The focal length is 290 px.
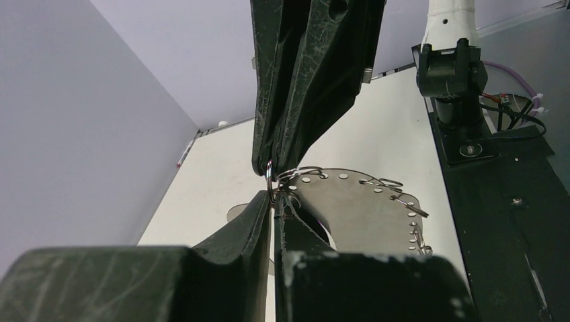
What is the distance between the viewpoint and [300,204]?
5.53 inches

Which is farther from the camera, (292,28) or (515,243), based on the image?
(515,243)

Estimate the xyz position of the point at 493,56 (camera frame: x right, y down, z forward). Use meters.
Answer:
(0.420, -0.216, 0.575)

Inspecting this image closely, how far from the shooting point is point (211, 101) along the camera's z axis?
965 mm

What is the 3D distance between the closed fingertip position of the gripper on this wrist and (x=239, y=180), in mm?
566

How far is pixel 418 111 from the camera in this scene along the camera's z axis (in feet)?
1.896

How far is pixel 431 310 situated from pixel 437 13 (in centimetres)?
47.6

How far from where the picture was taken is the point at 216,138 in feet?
3.019

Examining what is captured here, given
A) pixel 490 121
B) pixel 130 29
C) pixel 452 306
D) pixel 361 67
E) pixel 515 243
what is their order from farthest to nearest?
1. pixel 130 29
2. pixel 490 121
3. pixel 515 243
4. pixel 361 67
5. pixel 452 306

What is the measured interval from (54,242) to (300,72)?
719 mm

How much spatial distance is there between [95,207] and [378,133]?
677mm

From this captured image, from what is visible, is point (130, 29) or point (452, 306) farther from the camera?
point (130, 29)

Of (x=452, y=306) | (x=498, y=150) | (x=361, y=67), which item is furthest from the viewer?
(x=498, y=150)

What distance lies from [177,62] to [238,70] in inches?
7.57

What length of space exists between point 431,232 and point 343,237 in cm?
31.6

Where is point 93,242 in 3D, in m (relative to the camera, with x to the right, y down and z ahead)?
(-0.448, 0.185, 0.680)

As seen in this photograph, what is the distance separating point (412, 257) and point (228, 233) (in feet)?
0.213

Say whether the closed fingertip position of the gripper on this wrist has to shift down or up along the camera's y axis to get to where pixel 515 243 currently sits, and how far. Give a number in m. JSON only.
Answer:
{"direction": "down", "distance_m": 0.078}

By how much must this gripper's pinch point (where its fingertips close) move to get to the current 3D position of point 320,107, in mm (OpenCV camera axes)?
(25, -47, 3)

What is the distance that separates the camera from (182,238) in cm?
66.0

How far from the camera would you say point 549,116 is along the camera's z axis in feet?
1.419

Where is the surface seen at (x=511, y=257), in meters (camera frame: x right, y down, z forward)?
(0.266, 0.109, 0.334)

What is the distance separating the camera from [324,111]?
0.158 meters

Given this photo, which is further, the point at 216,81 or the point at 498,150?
the point at 216,81

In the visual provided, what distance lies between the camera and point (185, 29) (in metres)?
0.798

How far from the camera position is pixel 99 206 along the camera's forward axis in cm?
70.7

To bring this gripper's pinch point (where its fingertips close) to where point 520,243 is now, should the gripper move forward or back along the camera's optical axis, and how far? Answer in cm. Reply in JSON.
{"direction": "forward", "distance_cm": 18.9}
